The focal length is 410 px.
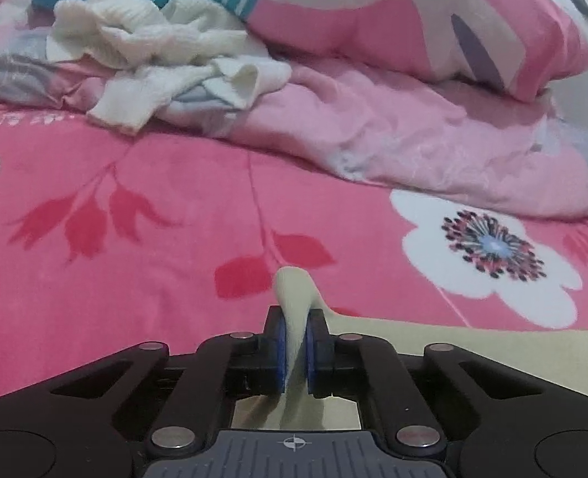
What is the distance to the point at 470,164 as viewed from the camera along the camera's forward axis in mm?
497

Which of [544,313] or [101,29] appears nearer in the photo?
[544,313]

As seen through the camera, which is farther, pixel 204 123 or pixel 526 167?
pixel 526 167

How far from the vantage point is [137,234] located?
0.303 m

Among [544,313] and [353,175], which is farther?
[353,175]

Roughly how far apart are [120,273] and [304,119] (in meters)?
0.286

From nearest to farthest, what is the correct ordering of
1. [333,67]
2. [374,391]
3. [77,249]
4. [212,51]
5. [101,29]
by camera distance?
[374,391]
[77,249]
[101,29]
[212,51]
[333,67]

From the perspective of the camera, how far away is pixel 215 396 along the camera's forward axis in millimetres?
75

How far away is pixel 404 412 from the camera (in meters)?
0.069

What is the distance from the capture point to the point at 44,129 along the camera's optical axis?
406 millimetres

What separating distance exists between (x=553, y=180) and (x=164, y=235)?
0.556 meters

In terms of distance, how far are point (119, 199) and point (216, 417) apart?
0.304 meters

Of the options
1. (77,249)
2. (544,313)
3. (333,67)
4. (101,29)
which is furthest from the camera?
(333,67)

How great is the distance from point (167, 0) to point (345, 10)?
0.889 feet

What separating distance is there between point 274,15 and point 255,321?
1.604 feet

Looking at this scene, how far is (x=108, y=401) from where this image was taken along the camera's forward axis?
2.72 inches

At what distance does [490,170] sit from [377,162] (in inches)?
6.76

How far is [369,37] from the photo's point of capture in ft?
1.887

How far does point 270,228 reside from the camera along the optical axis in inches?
13.94

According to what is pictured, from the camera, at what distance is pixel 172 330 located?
9.26 inches

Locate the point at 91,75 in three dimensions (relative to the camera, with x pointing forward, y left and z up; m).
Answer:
(0.458, 0.262, 0.208)

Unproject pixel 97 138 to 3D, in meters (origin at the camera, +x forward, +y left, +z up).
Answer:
(0.417, 0.220, 0.111)

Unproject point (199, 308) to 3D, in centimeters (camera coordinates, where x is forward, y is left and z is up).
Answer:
(25.7, 6.0, -4.4)
